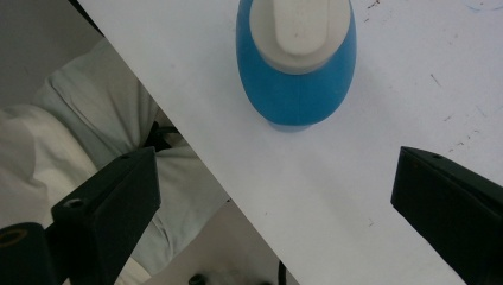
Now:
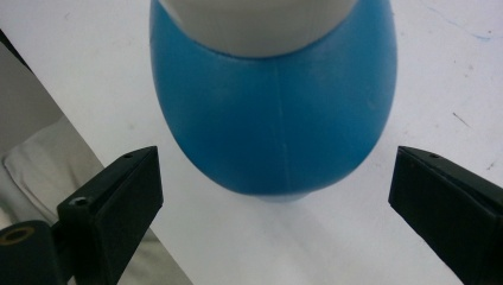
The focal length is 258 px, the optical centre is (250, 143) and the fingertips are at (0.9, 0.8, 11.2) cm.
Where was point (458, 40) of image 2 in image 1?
[452, 10]
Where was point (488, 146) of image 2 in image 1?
[450, 103]
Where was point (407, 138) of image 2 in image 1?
[390, 92]
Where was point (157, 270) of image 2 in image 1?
[186, 178]
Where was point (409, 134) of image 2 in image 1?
[393, 89]
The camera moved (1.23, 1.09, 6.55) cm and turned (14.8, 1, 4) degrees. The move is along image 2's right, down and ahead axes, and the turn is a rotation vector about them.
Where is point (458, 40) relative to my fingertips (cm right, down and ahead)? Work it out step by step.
Same point in image 1: (452, 10)
Lens distortion: small
Corrected for the turn = (452, 10) rotated by (-14.8, -1, -4) degrees = (420, 75)
Disparity in x = 420 - 458 = -38 px
Pixels from centre = 420 - 250 = 170 px
Depth = (focal length · move right - pixels from centre · move ahead) / disparity = (258 · 1.23 - 170 · 6.55) / (-38) = (317.34 - 1113.5) / (-38) = -796.16 / (-38) = 21.0 cm
Right of the camera ≈ 17.1 cm
Down from the camera ≈ -8.3 cm
Offset = (right, down, depth) - fingertips = (17.1, -8.3, 21.0) - (0.9, 0.8, 11.2) = (16.2, -9.1, 9.8) cm
Is that point where the fingertips would close? no
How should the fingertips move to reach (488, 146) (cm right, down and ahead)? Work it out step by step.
Same point in image 1: (450, 103)
Lens distortion: small
Corrected for the turn = (450, 103) rotated by (-14.8, -1, -4) degrees = (439, 157)
Disparity in x = 439 - 488 = -49 px
Pixels from centre = 439 - 250 = 189 px
Depth = (focal length · move right - pixels from centre · move ahead) / disparity = (258 · 1.23 - 189 · 6.55) / (-49) = (317.34 - 1237.95) / (-49) = -920.61 / (-49) = 18.8 cm
Right of the camera ≈ 17.5 cm
Down from the camera ≈ 0.3 cm
Offset = (right, down, depth) - fingertips = (17.5, 0.3, 18.8) - (0.9, 0.8, 11.2) = (16.6, -0.5, 7.6) cm
Is that point where the fingertips would close? no
